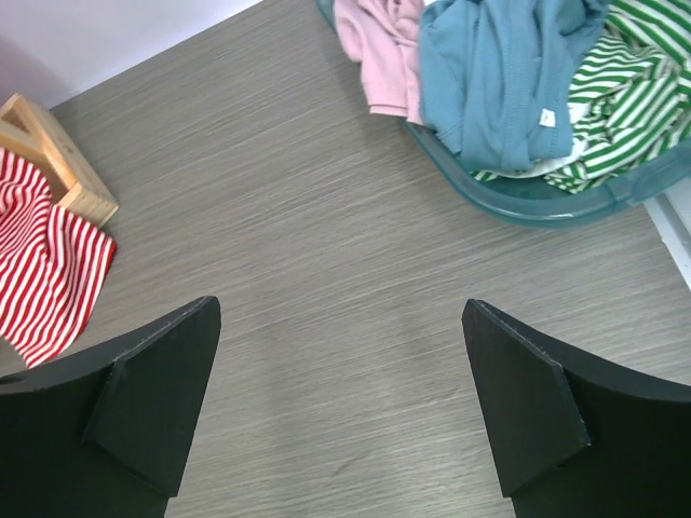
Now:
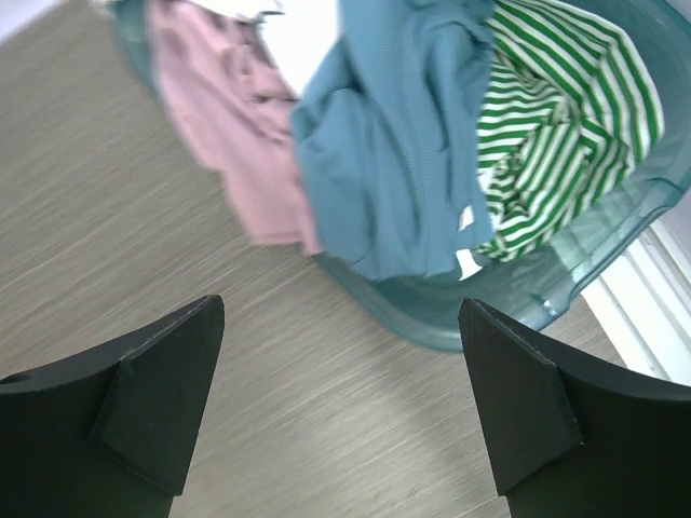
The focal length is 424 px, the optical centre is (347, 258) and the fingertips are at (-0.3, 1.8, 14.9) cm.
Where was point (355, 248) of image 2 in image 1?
[448, 116]
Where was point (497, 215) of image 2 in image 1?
[581, 141]
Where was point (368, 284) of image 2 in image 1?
[452, 155]
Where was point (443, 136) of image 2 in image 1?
[538, 47]
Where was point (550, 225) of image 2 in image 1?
[633, 156]
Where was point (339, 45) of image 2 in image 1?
out of view
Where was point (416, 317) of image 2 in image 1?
[486, 186]
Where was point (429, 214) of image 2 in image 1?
[512, 95]
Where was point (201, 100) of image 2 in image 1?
[359, 18]
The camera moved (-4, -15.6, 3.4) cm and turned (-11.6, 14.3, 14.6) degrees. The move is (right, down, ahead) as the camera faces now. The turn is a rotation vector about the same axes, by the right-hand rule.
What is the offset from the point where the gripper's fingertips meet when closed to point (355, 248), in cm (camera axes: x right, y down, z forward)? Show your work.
In image 1: (448, 116)
Lens distortion: small
Without the rotation = (448, 116) rotated by (11.6, -14.3, -14.6) degrees = (292, 7)
Shift in y = 7 - 248 = -241 px
Pixels from centre = 7 - 258 = -251 px
Depth = (focal length * move down - pixels from centre * move ahead) / shift = (424 * (-15.6) - (-251) * 3.4) / (-241) = (-6614.4 - (-853.4)) / (-241) = -5761 / (-241) = 23.9 cm
Right of the camera = (x - centre x) * depth / focal length = (355 - 347) * 23.9 / 424 = 0.5 cm
Down from the camera = (y - centre y) * depth / focal length = (248 - 258) * 23.9 / 424 = -0.6 cm
Offset = (right, down, depth) - fingertips = (0.5, -0.6, 23.9) - (-0.3, 1.8, 14.9) = (0.8, -2.4, 9.0) cm
Between the fingers? no
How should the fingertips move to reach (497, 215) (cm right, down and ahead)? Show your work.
In image 1: (581, 141)
Lens distortion: small
Without the rotation = (581, 141) rotated by (11.6, -14.3, -14.6) degrees = (426, 15)
Shift in y = 15 - 215 = -200 px
Pixels from centre = 15 - 258 = -243 px
Depth = (focal length * move down - pixels from centre * move ahead) / shift = (424 * (-15.6) - (-243) * 3.4) / (-200) = (-6614.4 - (-826.2)) / (-200) = -5788.2 / (-200) = 28.9 cm
Right of the camera = (x - centre x) * depth / focal length = (497 - 347) * 28.9 / 424 = 10.2 cm
Down from the camera = (y - centre y) * depth / focal length = (215 - 258) * 28.9 / 424 = -2.9 cm
Offset = (right, down, depth) - fingertips = (10.2, -2.9, 28.9) - (-0.3, 1.8, 14.9) = (10.5, -4.7, 14.0) cm
Between the fingers? no
